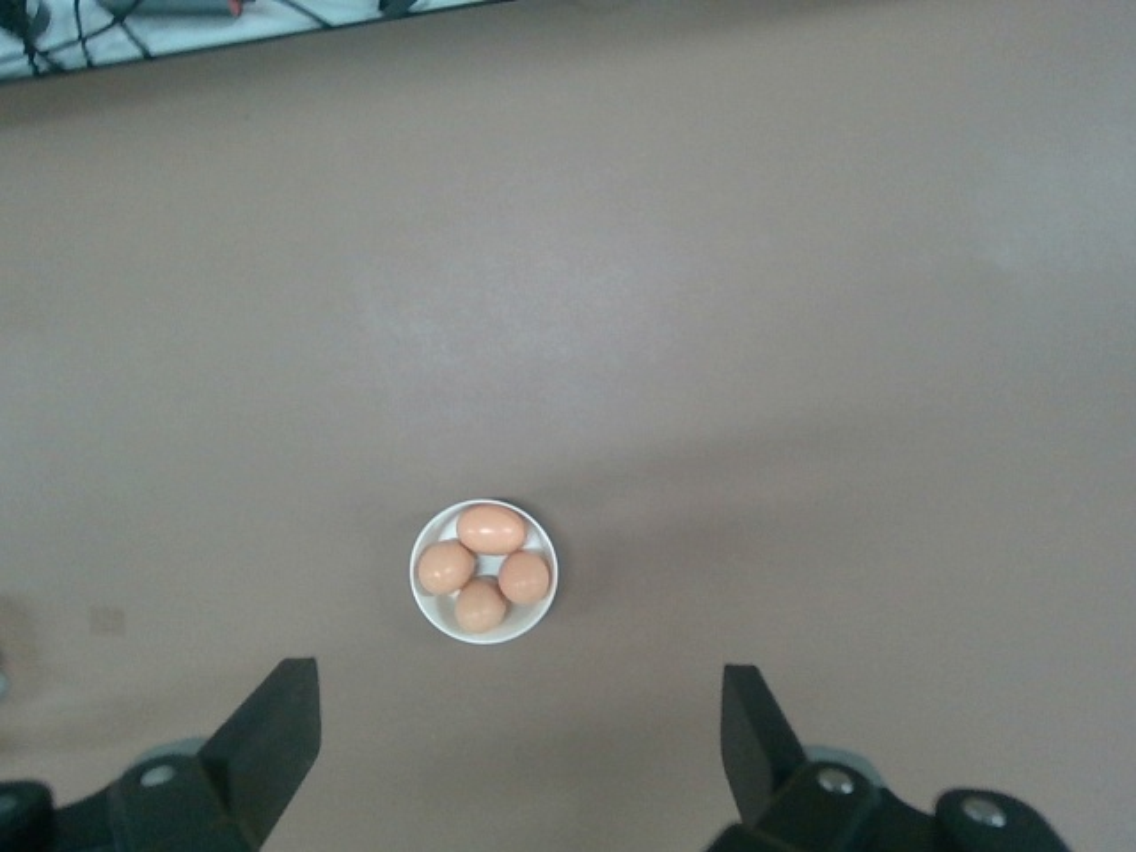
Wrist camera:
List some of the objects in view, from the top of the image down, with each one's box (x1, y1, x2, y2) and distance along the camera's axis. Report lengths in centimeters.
- white bowl: [410, 499, 559, 644]; 56.5 cm
- brown egg: [458, 504, 527, 556]; 55.2 cm
- brown egg: [417, 540, 476, 595]; 55.1 cm
- brown egg: [499, 550, 550, 605]; 55.1 cm
- brown egg: [454, 579, 508, 634]; 55.0 cm

